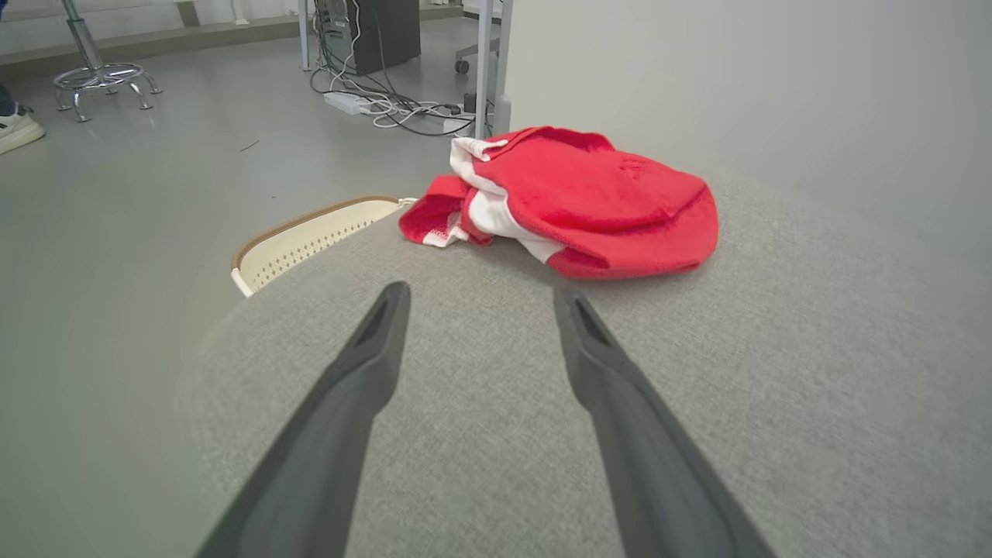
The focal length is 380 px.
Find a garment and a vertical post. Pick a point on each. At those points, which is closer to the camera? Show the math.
Garment: pixel (604, 211), depth ≈ 23.7 cm
Vertical post: pixel (480, 126), depth ≈ 102.9 cm
Compare the depths: 23.7 < 102.9
Closer: garment
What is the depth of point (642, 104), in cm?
71.1
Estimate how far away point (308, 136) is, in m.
1.300
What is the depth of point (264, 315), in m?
0.237
